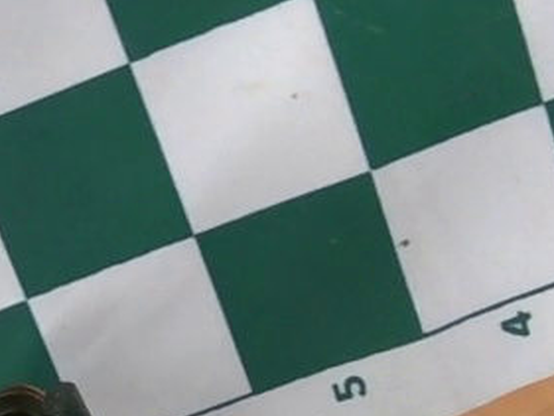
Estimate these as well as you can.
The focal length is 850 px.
Pixel 113,156 has a depth from the camera of 17.1 centimetres.
Judging by eye, the board at 71,180 is 17.0 centimetres from the camera.
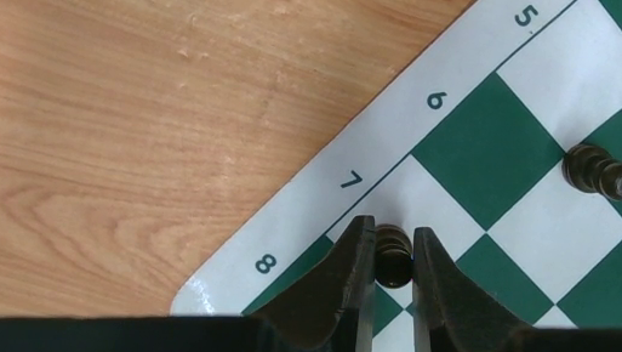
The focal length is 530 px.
Pixel 187,52 has a depth from the camera of 16.0 centimetres.
Judging by eye, the dark pawn at 393,240 is 15.9 centimetres from the camera.
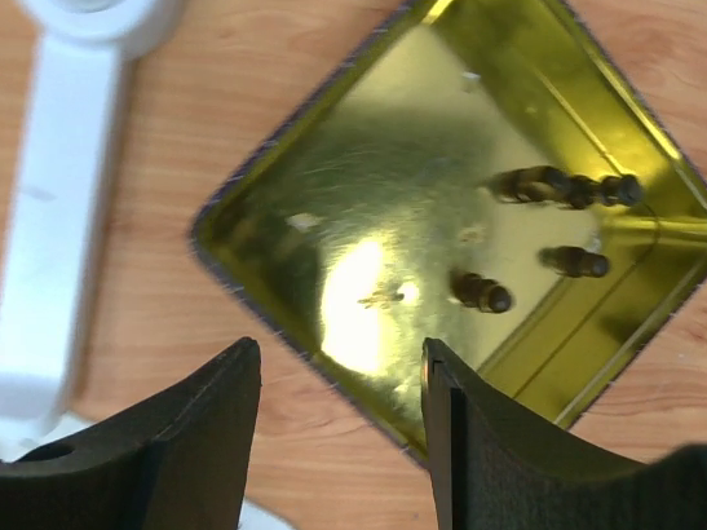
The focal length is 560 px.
Pixel 334,79 has a depth from the camera of 20.2 centimetres.
Judging by eye, the yellow tray at 388,154 is 25.8 centimetres from the camera.
